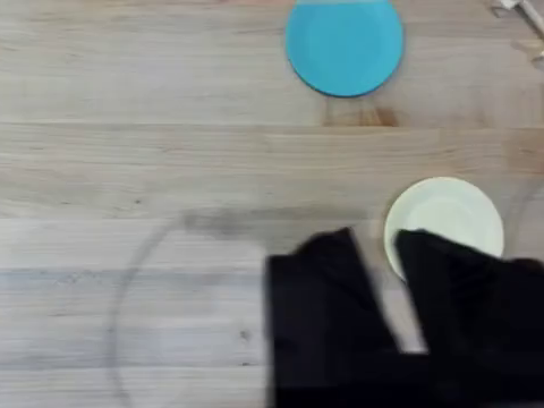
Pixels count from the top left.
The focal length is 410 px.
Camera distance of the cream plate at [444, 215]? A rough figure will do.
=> 40 centimeters
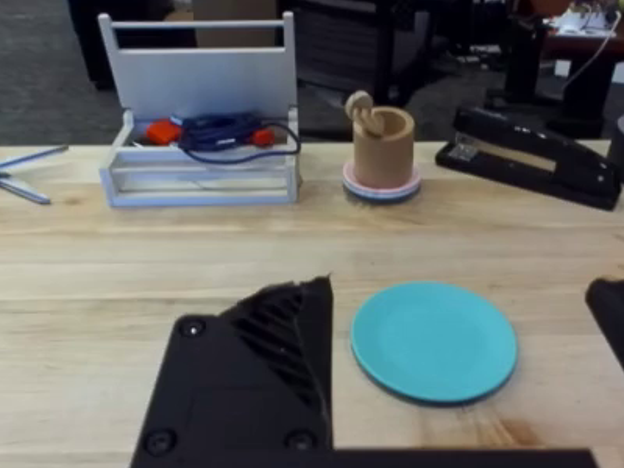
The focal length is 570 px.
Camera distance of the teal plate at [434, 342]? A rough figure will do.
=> 39 centimeters
